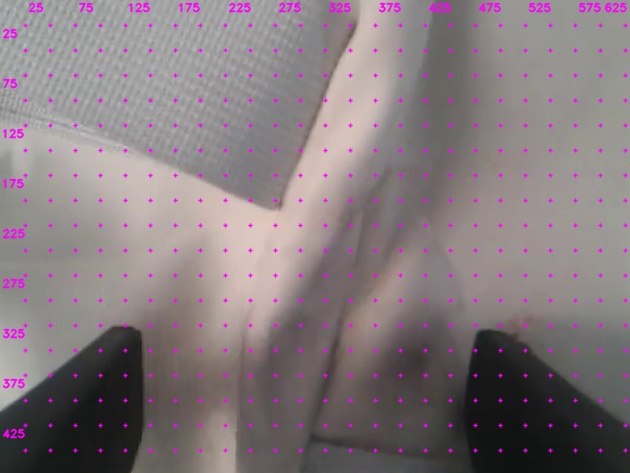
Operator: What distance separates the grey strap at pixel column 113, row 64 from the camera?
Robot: About 4.1 inches.
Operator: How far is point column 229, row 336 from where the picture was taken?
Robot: 4.7 inches, roughly.
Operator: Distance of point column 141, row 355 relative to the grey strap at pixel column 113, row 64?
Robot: Around 2.0 inches.
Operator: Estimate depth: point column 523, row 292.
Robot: The depth is 4.8 inches.
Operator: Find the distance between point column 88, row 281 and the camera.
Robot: Around 4.7 inches.
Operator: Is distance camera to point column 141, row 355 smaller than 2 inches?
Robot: nope
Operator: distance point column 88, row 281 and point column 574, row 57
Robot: ~3.9 inches
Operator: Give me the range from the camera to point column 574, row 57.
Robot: Roughly 4.4 inches.
